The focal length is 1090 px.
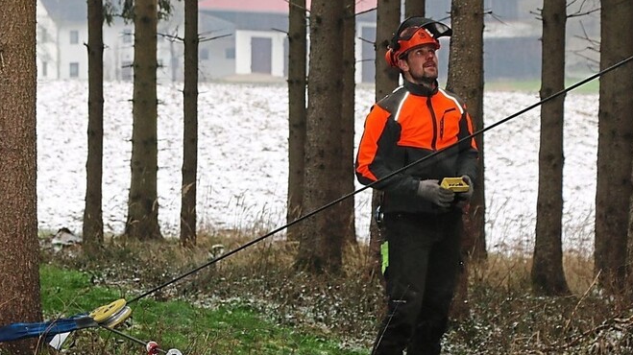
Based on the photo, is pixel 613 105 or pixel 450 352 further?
pixel 613 105

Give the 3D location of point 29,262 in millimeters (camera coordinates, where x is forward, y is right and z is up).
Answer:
(5800, -1530, -453)

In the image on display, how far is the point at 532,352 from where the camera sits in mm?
7948

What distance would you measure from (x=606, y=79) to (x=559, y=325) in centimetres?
484

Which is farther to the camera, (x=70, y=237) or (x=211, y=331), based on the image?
(x=70, y=237)

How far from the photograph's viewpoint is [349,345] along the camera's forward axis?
8.67 metres

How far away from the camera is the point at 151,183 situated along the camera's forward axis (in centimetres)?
1593

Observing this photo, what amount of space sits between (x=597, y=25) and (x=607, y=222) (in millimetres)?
68547

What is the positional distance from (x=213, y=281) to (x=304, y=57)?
5607 millimetres

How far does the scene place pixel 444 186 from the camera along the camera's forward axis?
596 cm

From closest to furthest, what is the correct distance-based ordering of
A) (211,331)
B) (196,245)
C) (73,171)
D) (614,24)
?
(211,331)
(614,24)
(196,245)
(73,171)

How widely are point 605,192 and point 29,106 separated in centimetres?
853

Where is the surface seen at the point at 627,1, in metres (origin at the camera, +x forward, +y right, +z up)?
(12.29, 3.47, 1.97)

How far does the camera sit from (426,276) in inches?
245

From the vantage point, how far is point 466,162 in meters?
6.30

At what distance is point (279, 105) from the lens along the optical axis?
150 ft

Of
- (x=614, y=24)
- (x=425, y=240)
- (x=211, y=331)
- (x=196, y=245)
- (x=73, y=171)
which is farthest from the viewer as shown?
(x=73, y=171)

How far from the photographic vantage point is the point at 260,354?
7.67 m

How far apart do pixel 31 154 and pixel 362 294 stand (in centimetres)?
500

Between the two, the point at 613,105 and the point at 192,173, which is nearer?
the point at 613,105

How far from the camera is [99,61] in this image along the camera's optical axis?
50.9ft

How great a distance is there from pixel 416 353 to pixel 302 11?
29.9 feet

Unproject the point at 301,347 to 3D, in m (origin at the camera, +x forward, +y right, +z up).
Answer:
(8.36, -0.12, -1.31)
